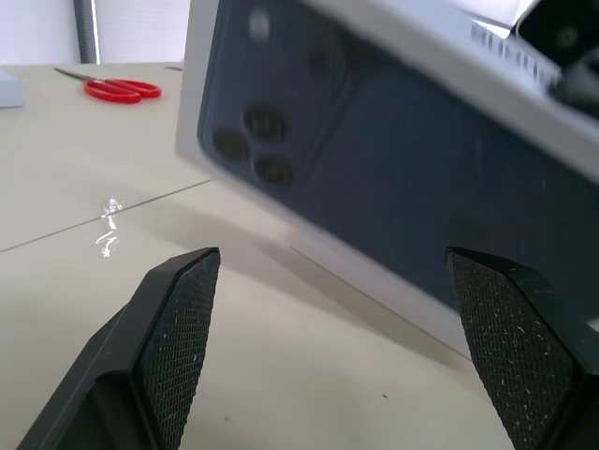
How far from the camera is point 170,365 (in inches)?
2.65

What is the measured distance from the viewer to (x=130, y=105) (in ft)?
1.56

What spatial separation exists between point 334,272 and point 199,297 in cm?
16.7

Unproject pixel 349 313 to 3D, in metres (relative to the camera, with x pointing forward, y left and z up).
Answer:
(0.217, -0.029, -0.051)

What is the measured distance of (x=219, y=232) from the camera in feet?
0.87

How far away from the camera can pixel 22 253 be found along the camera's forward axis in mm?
213

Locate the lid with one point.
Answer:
(393, 178)

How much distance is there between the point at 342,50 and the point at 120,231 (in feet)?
0.65

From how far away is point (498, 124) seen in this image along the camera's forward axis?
0.358 ft

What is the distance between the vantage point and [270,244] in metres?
0.27

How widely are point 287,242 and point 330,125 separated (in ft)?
0.49

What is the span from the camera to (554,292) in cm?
6.9

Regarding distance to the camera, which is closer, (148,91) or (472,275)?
(472,275)

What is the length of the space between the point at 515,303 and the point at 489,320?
0.01 meters

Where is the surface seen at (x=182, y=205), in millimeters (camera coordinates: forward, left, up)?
(287, 92, 17)

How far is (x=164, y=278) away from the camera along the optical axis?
0.07 meters

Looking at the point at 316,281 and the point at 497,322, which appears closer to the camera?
the point at 497,322

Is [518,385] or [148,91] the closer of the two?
[518,385]
